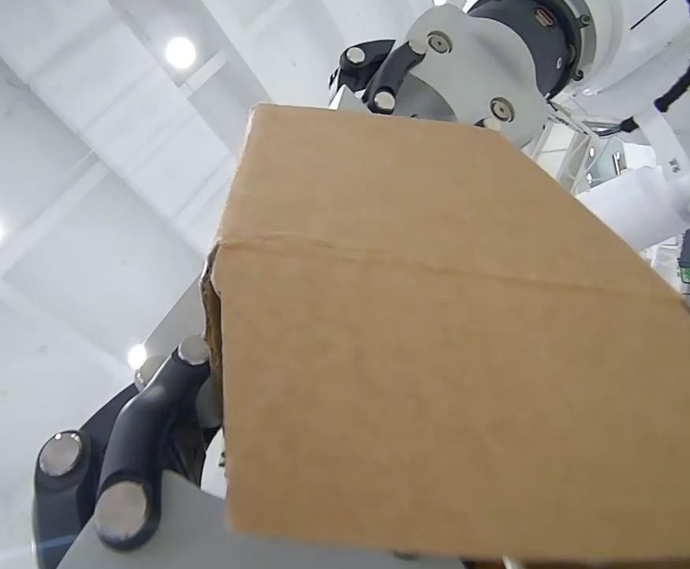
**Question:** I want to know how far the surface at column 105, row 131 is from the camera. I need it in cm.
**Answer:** 446.4 centimeters.

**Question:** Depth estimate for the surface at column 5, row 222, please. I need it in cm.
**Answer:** 457.5 centimeters.

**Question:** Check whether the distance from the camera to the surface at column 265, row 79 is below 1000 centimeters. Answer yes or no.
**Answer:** Yes.

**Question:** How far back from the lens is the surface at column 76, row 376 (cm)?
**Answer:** 557.5 centimeters.

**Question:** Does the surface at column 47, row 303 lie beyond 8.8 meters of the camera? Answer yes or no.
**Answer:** No.

